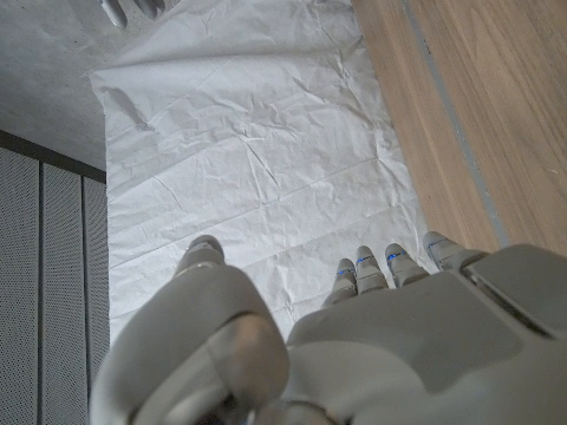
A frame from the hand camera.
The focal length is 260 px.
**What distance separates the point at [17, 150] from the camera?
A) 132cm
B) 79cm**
A

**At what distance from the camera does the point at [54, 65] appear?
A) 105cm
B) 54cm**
A

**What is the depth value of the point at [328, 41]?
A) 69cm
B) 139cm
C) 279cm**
A

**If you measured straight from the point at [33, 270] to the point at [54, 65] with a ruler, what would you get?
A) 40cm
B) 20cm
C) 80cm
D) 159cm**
C

